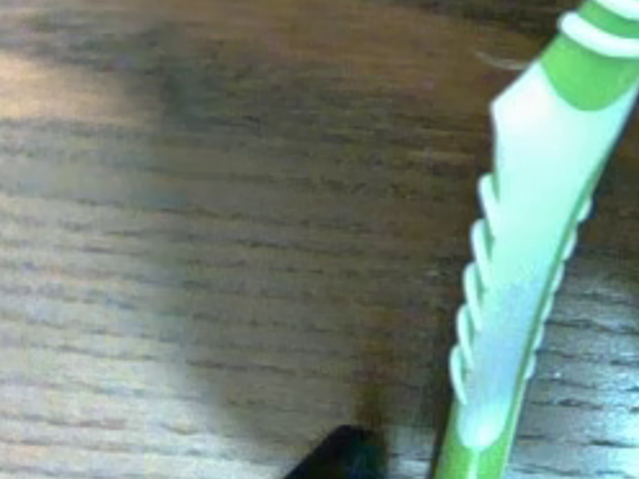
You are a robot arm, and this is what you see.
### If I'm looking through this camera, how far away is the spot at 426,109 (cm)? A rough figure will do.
Its depth is about 8 centimeters.

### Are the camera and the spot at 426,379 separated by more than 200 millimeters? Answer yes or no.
No.

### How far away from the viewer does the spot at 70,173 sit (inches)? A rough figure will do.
4 inches.

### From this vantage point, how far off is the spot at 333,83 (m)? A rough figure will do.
It's about 0.09 meters away.

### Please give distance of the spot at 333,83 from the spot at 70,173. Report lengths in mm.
Roughly 31 millimeters.

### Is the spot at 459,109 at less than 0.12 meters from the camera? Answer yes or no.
Yes.

